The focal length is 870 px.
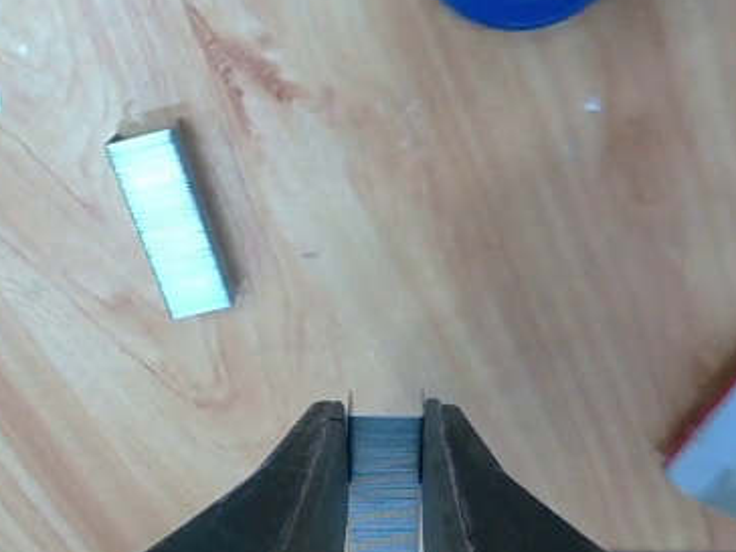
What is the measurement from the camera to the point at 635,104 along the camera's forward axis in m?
0.158

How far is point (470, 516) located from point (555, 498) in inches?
4.38

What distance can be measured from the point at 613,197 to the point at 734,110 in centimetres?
2.6

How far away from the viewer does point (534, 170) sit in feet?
0.535

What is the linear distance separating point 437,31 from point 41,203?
80 millimetres

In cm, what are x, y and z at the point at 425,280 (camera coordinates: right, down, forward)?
(1.1, 0.1, 17.2)

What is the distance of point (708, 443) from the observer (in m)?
0.176

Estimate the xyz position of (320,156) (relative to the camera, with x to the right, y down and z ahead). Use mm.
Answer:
(-9, -22, 161)

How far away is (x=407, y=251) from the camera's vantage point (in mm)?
169

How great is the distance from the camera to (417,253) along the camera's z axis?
170mm

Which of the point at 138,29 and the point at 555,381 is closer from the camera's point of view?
the point at 138,29

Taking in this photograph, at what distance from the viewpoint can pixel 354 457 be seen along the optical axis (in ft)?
0.483

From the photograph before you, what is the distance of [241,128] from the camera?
159mm

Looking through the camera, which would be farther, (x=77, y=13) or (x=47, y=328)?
(x=47, y=328)

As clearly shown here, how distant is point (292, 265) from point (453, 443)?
64 millimetres

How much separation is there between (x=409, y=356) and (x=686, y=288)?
0.058 m

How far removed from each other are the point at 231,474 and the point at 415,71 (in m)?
0.095

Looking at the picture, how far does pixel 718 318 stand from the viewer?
0.577 feet

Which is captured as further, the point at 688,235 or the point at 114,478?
the point at 114,478

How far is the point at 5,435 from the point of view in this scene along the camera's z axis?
0.185m

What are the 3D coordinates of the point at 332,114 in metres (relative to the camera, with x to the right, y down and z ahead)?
(-0.006, -0.029, 0.158)
